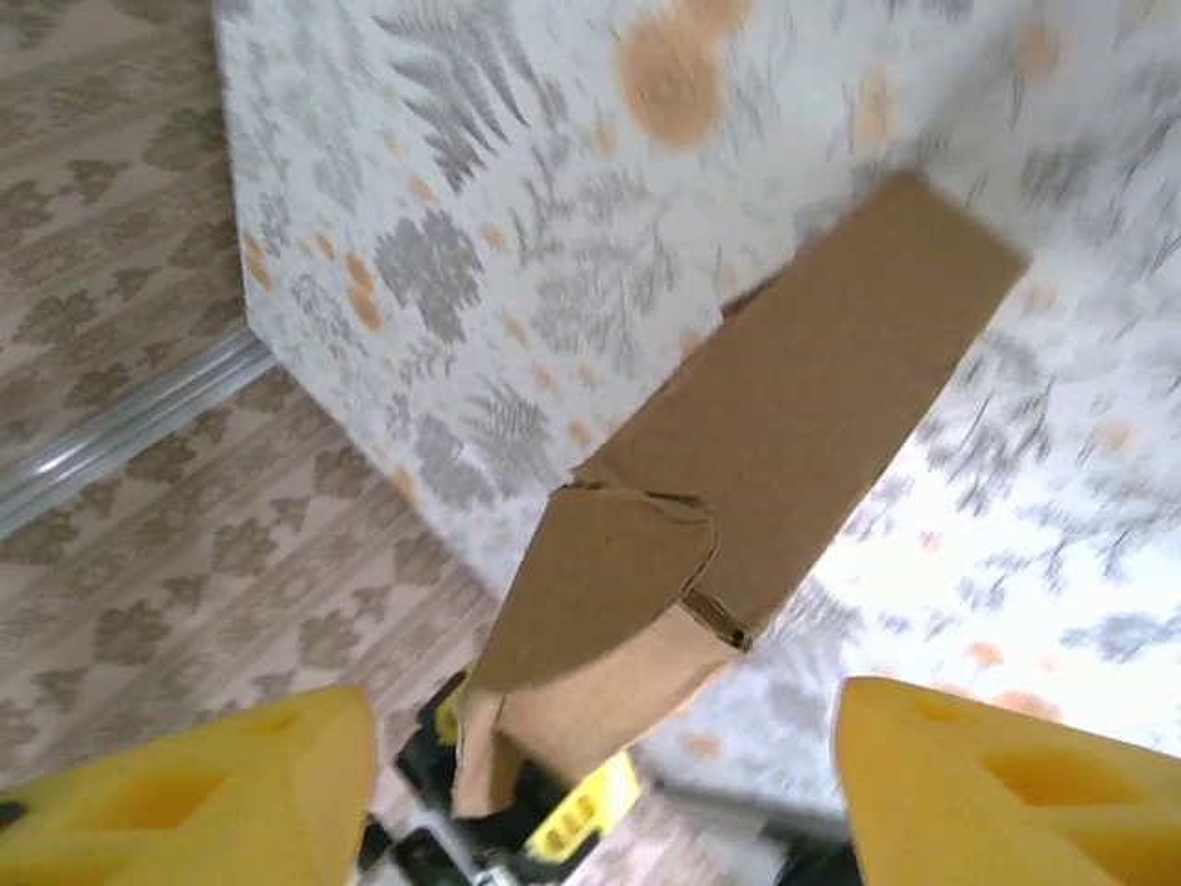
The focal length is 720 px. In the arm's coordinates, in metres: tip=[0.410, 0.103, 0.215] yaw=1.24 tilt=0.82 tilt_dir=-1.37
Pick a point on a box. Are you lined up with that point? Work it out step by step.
Box: pixel (687, 530)
Spot straight below the gripper: (1090, 173)
Error right in the image ~ -0.015 m
Error up in the image ~ -0.012 m
Image right, in the arm's axes = (cos(yaw), sin(yaw)) = (cos(1.24), sin(1.24)) = (0.325, 0.946)
Image up, in the arm's axes = (-sin(yaw), cos(yaw)) = (-0.946, 0.325)
Move = error right * image right + error up * image up = -0.015 * (0.325, 0.946) + (-0.012) * (-0.946, 0.325) = (0.006, -0.018) m
Goal = tip + move = (0.410, 0.103) + (0.006, -0.018) = (0.416, 0.085) m
Length of the move = sqrt(0.006**2 + (-0.018)**2) = 0.019 m
Lined up (within 0.02 m)? 0.019 < 0.02, so yes
